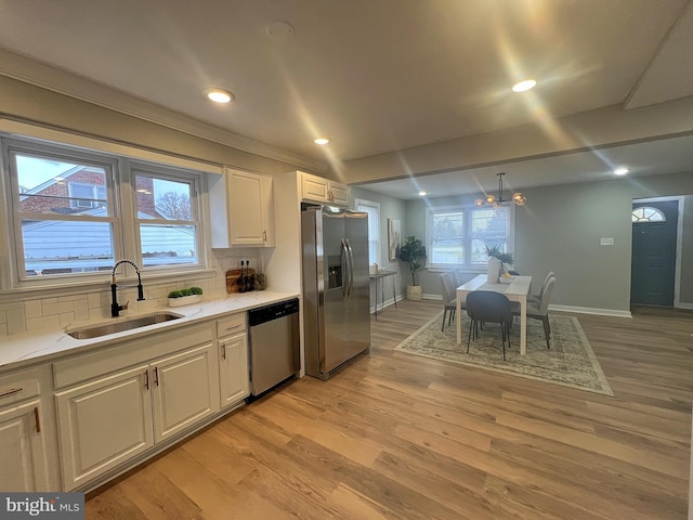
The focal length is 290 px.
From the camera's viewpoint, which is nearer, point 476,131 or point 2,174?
point 2,174

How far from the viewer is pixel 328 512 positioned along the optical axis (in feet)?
5.13

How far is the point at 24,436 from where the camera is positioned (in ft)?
4.74

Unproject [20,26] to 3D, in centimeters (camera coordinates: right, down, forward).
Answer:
(-159, -113, 140)

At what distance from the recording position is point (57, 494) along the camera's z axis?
1.54m

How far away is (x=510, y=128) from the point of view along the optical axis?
2779mm

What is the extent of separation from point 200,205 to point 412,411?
2.77m

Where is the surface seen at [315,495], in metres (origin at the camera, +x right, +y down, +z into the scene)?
(-0.18, 1.37, 1.68)

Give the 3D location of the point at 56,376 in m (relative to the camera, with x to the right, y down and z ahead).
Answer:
(-1.53, 0.62, 1.53)

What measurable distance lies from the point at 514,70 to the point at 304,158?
7.94 feet

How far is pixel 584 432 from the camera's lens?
2.16m

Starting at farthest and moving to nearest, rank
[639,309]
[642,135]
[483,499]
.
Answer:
[639,309] > [642,135] > [483,499]

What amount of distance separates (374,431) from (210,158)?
109 inches

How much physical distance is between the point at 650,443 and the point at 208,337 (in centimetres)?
330

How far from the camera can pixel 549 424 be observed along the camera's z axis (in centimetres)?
227

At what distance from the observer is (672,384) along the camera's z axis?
9.21ft

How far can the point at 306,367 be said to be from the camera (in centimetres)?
319

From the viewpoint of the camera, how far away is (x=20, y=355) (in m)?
1.45

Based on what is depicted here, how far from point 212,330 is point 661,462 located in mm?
3212

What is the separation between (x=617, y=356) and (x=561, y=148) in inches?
105

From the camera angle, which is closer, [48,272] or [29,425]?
[29,425]

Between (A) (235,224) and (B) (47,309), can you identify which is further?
(A) (235,224)

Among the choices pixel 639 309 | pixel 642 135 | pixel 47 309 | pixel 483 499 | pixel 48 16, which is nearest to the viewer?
pixel 48 16
